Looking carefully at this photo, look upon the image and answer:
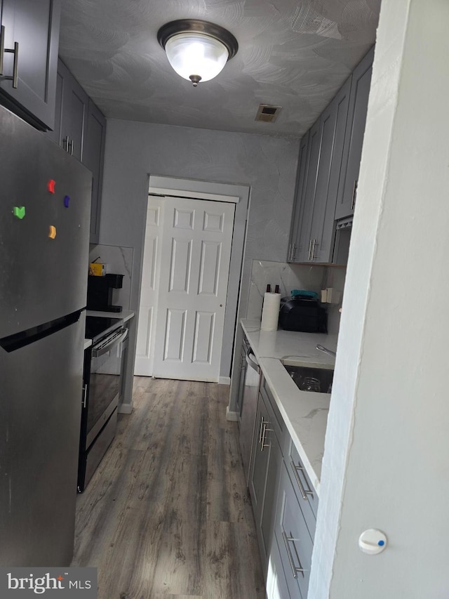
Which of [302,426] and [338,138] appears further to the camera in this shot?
[338,138]

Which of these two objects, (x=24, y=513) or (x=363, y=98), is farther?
(x=363, y=98)

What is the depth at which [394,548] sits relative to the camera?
2.71 ft

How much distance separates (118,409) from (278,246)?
1931 mm

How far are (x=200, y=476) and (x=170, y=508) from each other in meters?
0.40

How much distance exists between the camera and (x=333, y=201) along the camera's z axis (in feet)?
7.93

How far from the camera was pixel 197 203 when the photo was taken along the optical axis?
14.9 ft

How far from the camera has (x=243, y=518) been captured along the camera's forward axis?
231 cm

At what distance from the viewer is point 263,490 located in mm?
1976

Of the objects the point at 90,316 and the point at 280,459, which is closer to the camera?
the point at 280,459

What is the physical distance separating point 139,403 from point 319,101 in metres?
2.89

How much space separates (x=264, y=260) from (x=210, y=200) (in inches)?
48.9

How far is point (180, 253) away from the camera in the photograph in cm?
458

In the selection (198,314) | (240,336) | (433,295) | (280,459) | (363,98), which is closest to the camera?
(433,295)

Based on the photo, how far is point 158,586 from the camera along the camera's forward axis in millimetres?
1773

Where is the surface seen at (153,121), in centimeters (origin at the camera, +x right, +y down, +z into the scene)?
(-56, -142, 339)

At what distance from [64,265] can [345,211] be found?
141cm

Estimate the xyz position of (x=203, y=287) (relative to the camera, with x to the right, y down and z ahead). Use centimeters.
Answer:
(-23, -13, 464)

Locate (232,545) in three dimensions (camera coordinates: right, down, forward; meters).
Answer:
(0.04, 1.21, 2.09)

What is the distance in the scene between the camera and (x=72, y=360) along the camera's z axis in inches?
64.1

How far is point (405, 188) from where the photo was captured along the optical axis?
73 centimetres

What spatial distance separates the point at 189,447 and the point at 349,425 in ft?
8.23

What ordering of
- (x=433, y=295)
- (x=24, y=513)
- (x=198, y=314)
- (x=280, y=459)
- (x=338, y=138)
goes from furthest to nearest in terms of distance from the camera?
(x=198, y=314)
(x=338, y=138)
(x=280, y=459)
(x=24, y=513)
(x=433, y=295)
